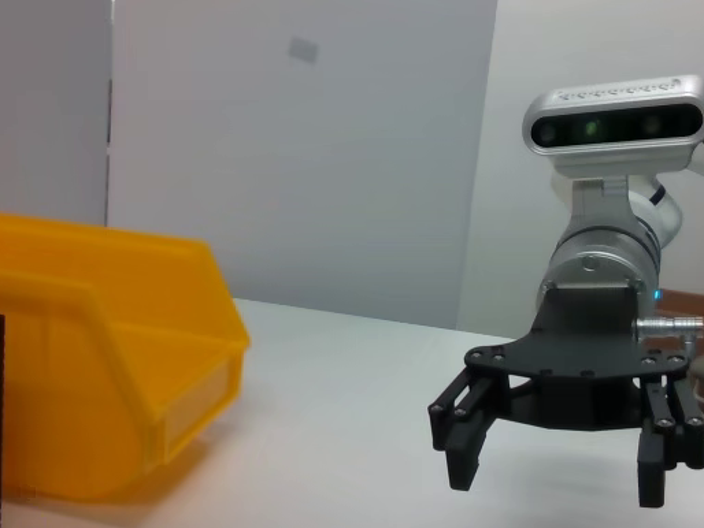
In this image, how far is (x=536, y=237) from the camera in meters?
2.677

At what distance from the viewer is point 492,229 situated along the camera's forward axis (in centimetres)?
266.6

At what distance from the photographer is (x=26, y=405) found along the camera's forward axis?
422mm

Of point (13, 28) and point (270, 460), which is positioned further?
point (13, 28)

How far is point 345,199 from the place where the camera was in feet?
3.038

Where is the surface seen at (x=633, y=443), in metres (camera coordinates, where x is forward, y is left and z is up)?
(0.589, -0.198, -0.127)

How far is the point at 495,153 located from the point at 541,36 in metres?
0.370

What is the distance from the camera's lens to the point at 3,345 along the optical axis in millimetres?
377

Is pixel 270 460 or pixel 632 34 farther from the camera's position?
pixel 632 34

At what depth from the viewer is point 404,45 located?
2.941ft

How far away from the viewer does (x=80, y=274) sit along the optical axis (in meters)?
0.537

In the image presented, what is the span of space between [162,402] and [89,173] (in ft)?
1.662

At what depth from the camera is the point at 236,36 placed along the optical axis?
34.79 inches

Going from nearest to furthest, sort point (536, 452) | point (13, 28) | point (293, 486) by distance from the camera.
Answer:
point (293, 486), point (536, 452), point (13, 28)

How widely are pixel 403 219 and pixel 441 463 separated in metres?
0.445

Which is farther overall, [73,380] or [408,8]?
[408,8]

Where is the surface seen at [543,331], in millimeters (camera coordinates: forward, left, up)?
(397, -91, -32)

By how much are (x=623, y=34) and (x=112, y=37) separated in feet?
6.400

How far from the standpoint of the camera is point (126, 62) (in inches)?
34.80

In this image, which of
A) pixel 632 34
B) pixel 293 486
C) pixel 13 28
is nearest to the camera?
pixel 293 486

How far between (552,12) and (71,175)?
6.368ft

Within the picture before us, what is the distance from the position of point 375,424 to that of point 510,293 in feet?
7.192

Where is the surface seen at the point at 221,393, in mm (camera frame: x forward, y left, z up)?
(506, 79, -79)
